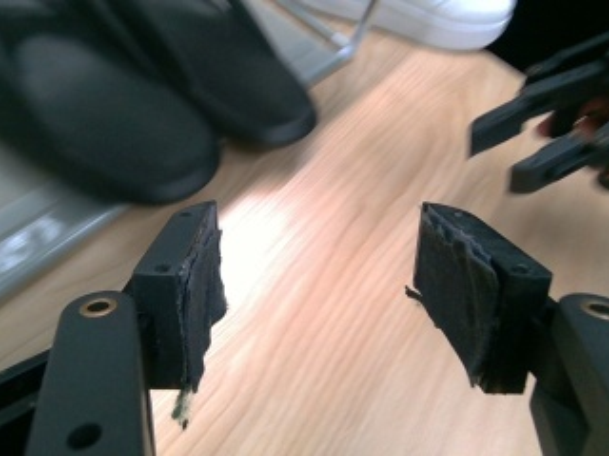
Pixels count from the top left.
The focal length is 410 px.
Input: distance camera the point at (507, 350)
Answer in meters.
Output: about 0.078 m
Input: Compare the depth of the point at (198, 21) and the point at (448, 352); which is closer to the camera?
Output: the point at (448, 352)
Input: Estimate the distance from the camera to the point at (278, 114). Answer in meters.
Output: about 0.279 m
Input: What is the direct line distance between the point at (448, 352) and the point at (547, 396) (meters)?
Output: about 0.211 m
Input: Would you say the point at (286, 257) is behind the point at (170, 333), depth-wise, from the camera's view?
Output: yes
